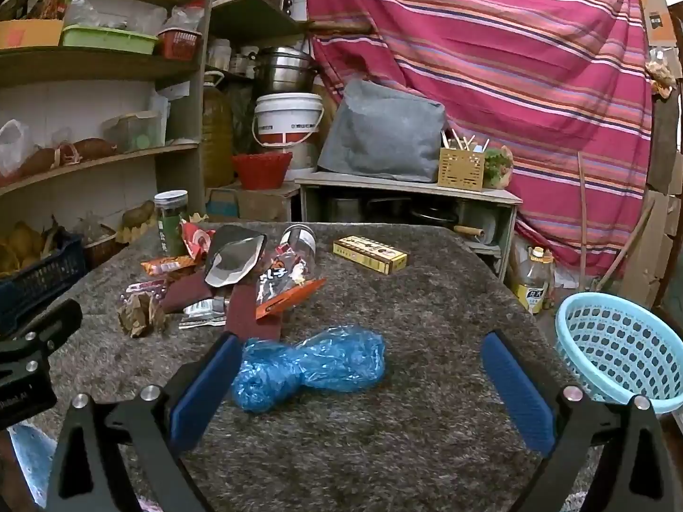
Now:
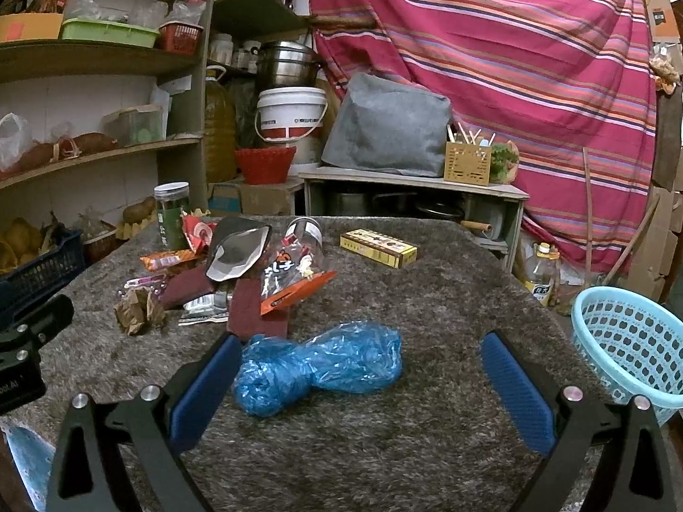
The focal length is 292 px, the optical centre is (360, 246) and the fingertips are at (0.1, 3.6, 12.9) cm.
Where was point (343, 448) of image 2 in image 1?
[329, 441]
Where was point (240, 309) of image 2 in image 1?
[236, 313]
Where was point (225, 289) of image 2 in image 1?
[222, 295]
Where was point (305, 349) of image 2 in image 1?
[295, 351]
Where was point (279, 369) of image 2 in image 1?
[271, 369]
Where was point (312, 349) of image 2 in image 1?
[302, 351]
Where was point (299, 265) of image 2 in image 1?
[292, 273]
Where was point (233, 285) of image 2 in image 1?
[230, 291]
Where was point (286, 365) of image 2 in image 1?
[278, 366]
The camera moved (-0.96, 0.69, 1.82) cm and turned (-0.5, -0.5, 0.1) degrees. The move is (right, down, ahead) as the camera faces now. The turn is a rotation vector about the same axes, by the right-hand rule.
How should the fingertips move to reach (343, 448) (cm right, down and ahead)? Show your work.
In image 1: (329, 441)
Lens distortion: too large to triangulate
Depth by eye ≈ 15.6 cm
Right of the camera ≈ -1.1 cm
Down from the camera ≈ 13.1 cm
Offset = (right, down, depth) − fingertips = (-1.1, 13.1, 15.6) − (0.1, 3.6, 12.9) = (-1.2, 9.5, 2.7) cm
Between the fingers? no
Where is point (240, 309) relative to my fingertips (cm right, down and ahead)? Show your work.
In image 1: (236, 313)
Lens distortion: small
With the camera's turn undone = (236, 313) rotated by (0.5, 0.5, -0.1) degrees = (239, 310)
Shift in x = 239 − 240 = -1 px, too small to triangulate
Depth by eye ≈ 27.1 cm
Right of the camera ≈ -12.1 cm
Down from the camera ≈ 6.3 cm
Offset = (right, down, depth) − fingertips = (-12.1, 6.3, 27.1) − (0.1, 3.6, 12.9) = (-12.2, 2.7, 14.2) cm
Between the fingers? no
